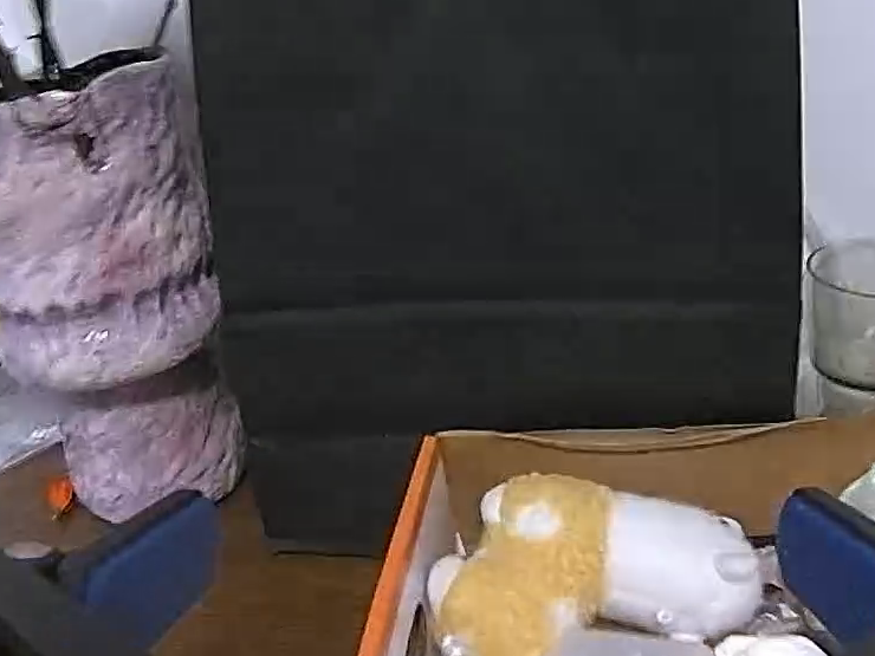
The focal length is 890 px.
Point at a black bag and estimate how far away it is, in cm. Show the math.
Location: (492, 147)
Opposite edges: (212, 208), (799, 152)
Size in pixels = √((799 − 212)² + (208 − 152)²) = 590 px
Physical size ≈ 24.7 cm
Depth = focal length × physical size ÷ size in pixels = 890 × 24.7 ÷ 590 = 37.3 cm
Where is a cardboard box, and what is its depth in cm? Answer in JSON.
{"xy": [741, 458], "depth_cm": 37.3}
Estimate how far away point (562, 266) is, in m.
0.367
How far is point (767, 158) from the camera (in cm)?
33.5
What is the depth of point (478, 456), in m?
0.381
